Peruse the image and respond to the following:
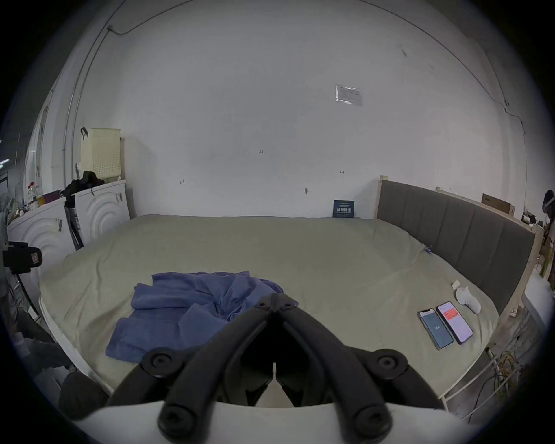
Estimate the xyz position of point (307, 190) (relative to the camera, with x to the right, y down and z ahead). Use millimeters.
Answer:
(217, -232, 1186)

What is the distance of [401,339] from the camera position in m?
0.25

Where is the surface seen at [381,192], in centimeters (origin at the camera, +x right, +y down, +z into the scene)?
(79.4, -23.0, 109.1)

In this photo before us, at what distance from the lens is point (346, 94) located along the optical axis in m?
0.94

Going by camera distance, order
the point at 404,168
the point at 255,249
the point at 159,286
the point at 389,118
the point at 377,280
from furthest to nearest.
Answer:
1. the point at 404,168
2. the point at 389,118
3. the point at 255,249
4. the point at 377,280
5. the point at 159,286

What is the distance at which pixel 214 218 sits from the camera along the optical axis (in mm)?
1127

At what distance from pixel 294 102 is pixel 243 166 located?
611mm

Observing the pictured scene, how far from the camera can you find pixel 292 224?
3.348 feet

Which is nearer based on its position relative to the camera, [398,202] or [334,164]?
[398,202]

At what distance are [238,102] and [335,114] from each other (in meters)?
0.71

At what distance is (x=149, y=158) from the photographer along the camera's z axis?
1070 mm

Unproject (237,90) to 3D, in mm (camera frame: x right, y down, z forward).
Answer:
(-299, -977, 933)

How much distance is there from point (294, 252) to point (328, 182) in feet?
2.36

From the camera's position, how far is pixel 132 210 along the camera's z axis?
1.21m

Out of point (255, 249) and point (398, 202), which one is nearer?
point (255, 249)

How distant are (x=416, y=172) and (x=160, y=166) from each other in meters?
2.27

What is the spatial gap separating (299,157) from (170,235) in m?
0.98

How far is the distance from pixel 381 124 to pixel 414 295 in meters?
1.28

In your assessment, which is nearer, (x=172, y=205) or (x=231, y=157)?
(x=231, y=157)

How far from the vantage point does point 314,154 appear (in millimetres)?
1102

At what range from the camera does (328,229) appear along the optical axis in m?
0.93

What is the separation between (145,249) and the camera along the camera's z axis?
61.7 centimetres

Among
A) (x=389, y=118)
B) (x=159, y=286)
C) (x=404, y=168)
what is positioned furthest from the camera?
(x=404, y=168)
